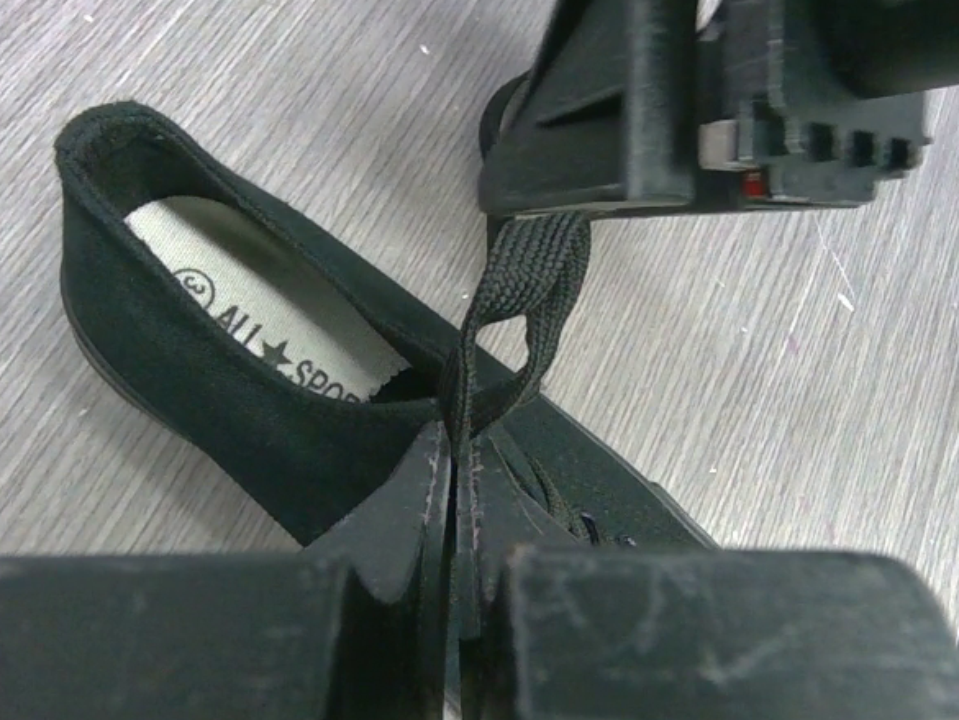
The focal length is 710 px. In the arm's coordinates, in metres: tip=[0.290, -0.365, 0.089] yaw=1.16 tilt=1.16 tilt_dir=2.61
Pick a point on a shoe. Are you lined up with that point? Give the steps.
Shoe: pixel (225, 281)
Where the gripper would land if lowered straight down: (386, 477)
Offset right in the picture: about -0.050 m
Offset up in the picture: about 0.049 m
Picture right, in the arm's axes = (cos(yaw), sin(yaw)) = (cos(1.16), sin(1.16)) = (0.399, 0.917)
Picture up, in the arm's axes = (-sin(yaw), cos(yaw)) = (-0.917, 0.399)
Move = offset right * picture right + offset up * picture up = -0.050 * (0.399, 0.917) + 0.049 * (-0.917, 0.399) = (-0.065, -0.026) m
Goal = tip + move = (0.290, -0.365) + (-0.065, -0.026) = (0.225, -0.391) m
Length of the move = sqrt((-0.065)^2 + (-0.026)^2) = 0.070 m
Lined up (within 0.02 m)? 0.070 >= 0.02, so no
